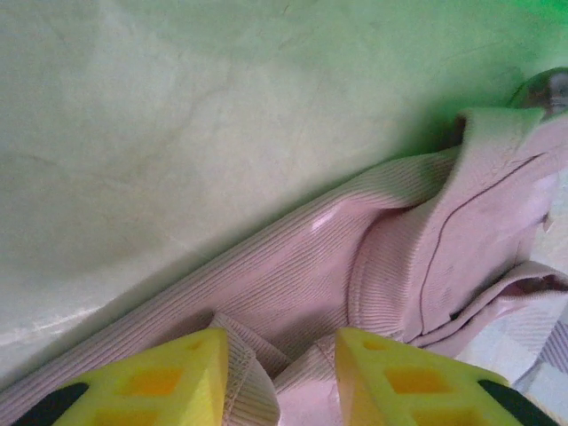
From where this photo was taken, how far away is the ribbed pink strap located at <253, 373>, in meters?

0.101

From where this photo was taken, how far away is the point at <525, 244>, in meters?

0.274

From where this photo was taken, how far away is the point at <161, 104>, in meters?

0.087

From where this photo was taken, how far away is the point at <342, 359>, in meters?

0.085

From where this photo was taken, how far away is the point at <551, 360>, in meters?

0.593

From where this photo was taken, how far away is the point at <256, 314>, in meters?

0.137

